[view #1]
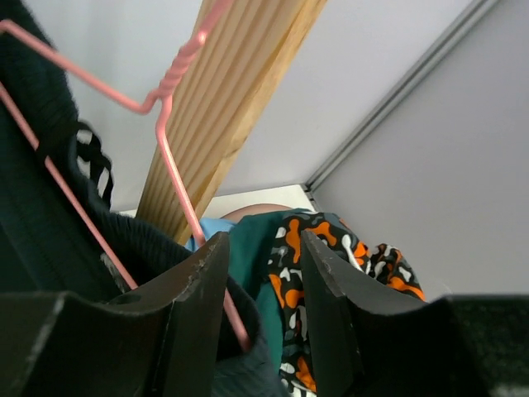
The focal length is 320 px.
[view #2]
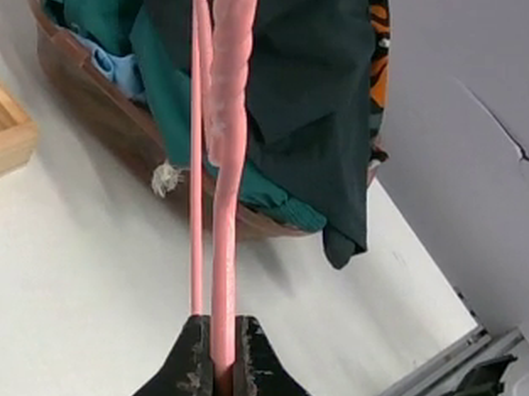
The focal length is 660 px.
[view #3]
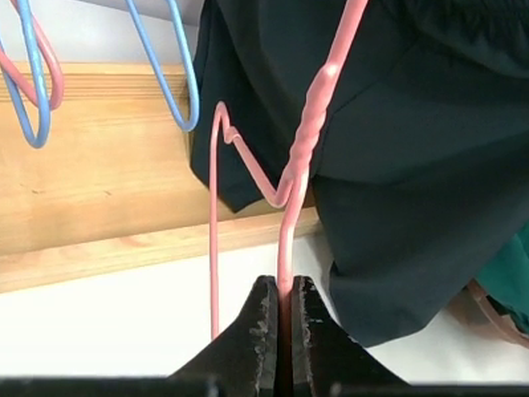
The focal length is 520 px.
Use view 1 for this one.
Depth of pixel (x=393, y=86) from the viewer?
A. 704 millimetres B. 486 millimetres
A
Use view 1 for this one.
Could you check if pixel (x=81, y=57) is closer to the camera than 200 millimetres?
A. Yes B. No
B
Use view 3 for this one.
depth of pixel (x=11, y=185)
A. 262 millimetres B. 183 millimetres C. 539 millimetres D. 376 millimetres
C
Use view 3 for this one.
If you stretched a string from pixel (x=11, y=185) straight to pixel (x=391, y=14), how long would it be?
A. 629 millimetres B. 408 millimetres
B
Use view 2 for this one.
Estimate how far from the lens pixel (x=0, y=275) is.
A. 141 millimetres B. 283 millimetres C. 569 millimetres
C
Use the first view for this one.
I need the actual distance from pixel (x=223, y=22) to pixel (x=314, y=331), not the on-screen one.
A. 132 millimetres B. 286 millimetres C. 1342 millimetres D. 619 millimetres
A
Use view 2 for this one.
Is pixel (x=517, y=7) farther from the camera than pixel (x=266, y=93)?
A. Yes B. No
A
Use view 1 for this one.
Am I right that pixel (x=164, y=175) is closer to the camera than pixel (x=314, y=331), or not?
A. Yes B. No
B
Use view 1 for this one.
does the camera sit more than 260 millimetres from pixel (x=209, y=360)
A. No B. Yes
A
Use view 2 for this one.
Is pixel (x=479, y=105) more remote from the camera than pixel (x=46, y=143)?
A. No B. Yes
B
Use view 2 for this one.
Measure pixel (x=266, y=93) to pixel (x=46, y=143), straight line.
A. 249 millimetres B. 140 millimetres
A
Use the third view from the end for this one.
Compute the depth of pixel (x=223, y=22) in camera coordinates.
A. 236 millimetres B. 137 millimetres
B
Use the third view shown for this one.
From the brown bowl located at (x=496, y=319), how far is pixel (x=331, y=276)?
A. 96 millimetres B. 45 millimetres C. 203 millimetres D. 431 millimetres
C
